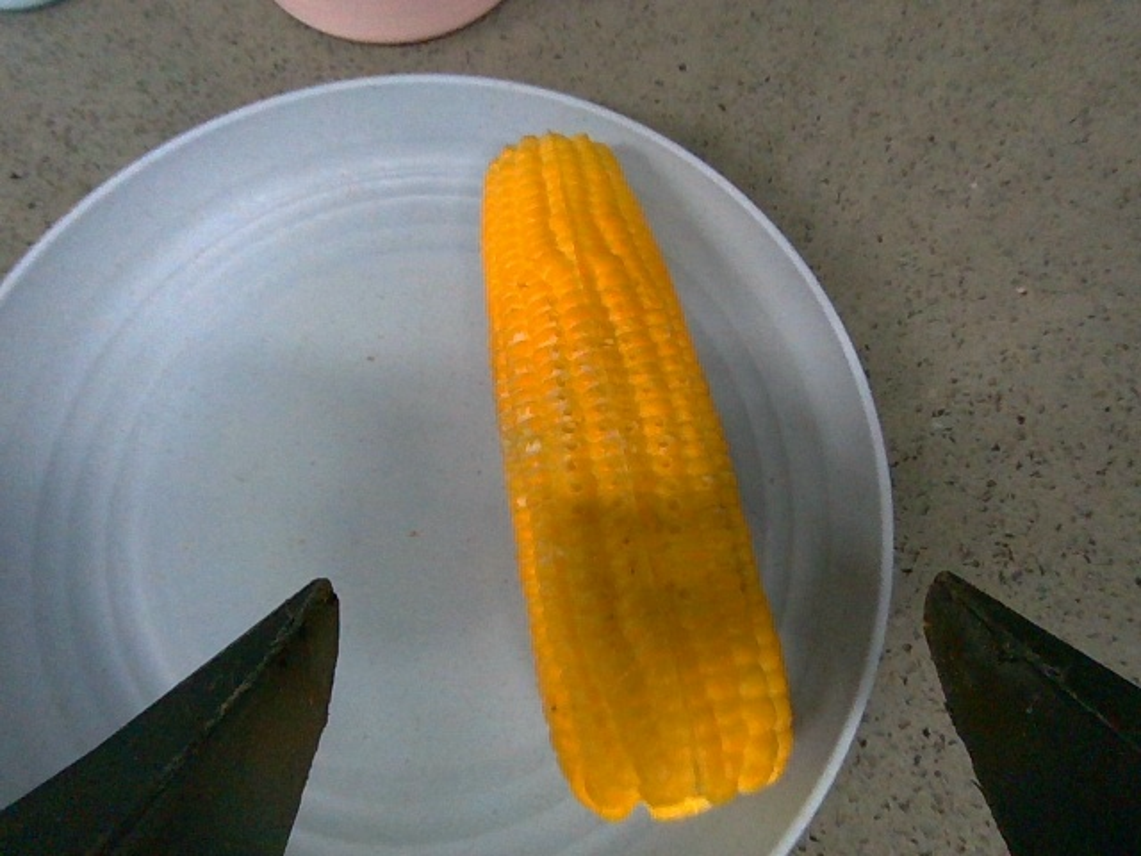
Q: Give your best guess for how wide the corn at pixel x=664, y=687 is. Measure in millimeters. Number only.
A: 46
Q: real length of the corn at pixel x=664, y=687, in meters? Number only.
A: 0.149
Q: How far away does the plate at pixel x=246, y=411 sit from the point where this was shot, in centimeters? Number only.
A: 18.7
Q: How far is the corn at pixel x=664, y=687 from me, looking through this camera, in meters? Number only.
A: 0.127
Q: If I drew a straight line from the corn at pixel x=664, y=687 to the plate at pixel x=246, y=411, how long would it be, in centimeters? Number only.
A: 12.9
